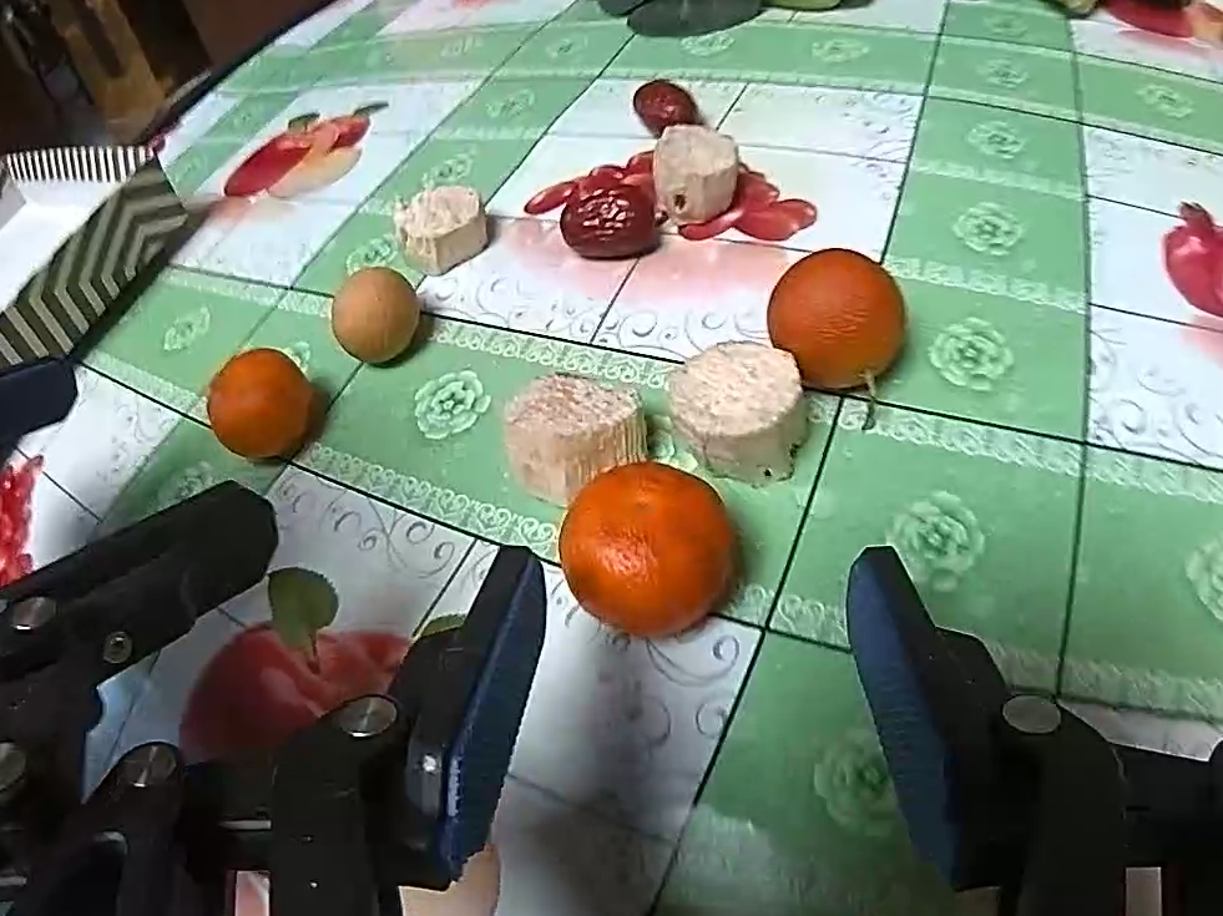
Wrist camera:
If the image is read out row by row starting from the top, is the pale cylindrical chunk at (693, 160) reached after the beige cut chunk at (569, 430)? no
If the photo is cropped starting at the lower edge, would the beige cut chunk at (569, 430) be removed before the pale cylindrical chunk at (693, 160)? yes
